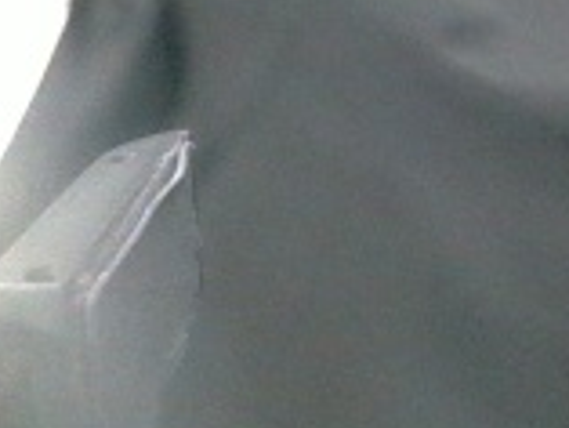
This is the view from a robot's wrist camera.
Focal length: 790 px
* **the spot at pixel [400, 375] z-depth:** 142 mm
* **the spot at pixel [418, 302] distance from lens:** 148 mm
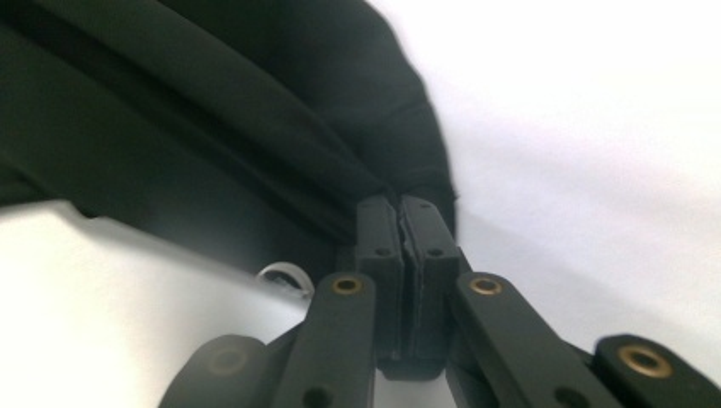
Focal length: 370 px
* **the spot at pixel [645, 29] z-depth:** 188 mm
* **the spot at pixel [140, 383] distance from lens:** 126 mm
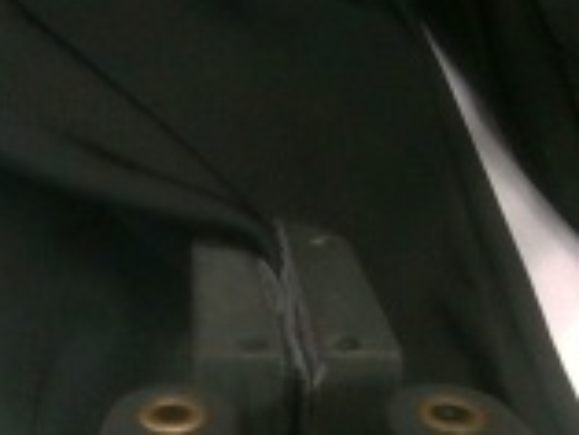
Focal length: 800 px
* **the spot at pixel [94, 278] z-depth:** 128 mm
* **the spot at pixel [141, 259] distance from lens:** 132 mm
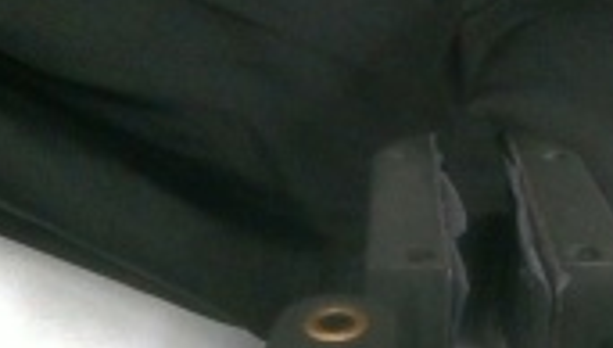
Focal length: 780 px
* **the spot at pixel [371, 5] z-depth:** 163 mm
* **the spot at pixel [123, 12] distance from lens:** 139 mm
